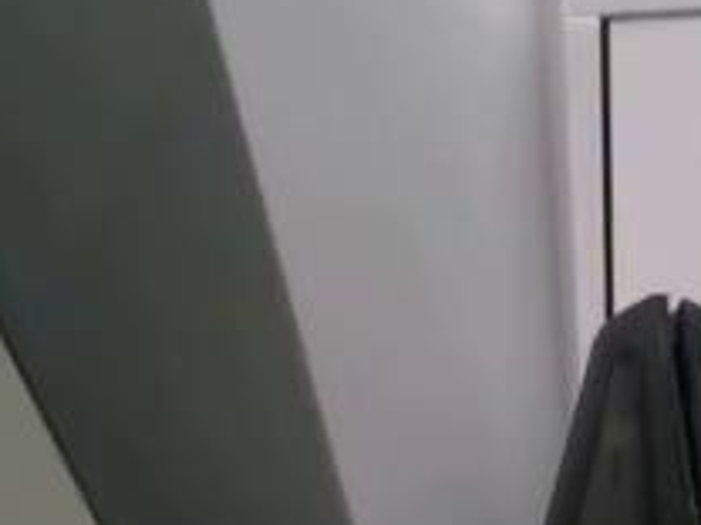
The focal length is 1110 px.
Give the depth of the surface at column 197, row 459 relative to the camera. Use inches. 20.4 in
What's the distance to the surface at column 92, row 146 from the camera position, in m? 0.440 m
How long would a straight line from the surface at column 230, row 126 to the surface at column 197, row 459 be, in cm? 18.1 cm
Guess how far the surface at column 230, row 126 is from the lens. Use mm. 604 mm
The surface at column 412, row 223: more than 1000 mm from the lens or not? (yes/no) No
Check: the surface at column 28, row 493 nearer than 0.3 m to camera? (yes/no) No
